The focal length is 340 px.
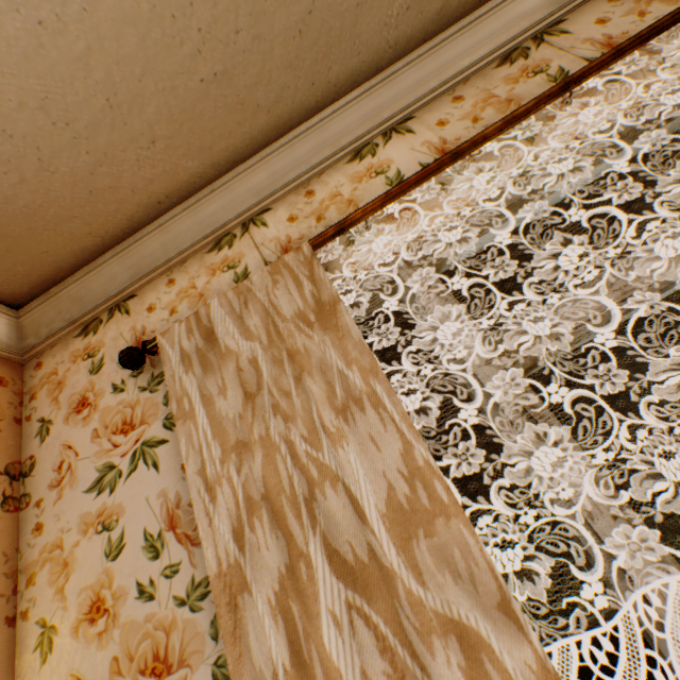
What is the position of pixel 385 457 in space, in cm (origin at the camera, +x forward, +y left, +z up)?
(96, -13, -33)

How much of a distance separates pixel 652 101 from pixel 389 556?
1907 mm

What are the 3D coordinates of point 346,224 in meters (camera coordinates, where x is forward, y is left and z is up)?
(1.35, -0.03, 0.46)

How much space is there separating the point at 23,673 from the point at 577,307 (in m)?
2.21

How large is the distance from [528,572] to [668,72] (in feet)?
87.2

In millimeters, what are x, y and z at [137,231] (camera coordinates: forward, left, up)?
(1734, 1032, 556)

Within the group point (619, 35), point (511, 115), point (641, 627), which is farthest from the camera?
point (619, 35)

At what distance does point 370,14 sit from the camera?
145cm

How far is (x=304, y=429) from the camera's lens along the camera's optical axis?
107 cm

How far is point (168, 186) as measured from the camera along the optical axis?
1633mm

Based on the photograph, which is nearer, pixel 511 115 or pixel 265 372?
pixel 265 372

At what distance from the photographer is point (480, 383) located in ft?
3.73

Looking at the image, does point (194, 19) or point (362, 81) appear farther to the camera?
point (362, 81)

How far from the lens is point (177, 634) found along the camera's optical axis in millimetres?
1041

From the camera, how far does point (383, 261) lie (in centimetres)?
138

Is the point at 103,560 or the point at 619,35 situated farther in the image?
the point at 619,35

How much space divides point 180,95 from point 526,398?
1.73m

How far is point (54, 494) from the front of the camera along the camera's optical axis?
1.39 metres

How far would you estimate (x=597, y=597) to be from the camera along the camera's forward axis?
1348 cm

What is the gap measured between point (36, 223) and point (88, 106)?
586 millimetres

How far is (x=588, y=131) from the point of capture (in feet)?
4.30

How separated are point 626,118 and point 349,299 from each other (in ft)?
4.28

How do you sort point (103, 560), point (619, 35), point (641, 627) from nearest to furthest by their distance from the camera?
point (641, 627) → point (103, 560) → point (619, 35)
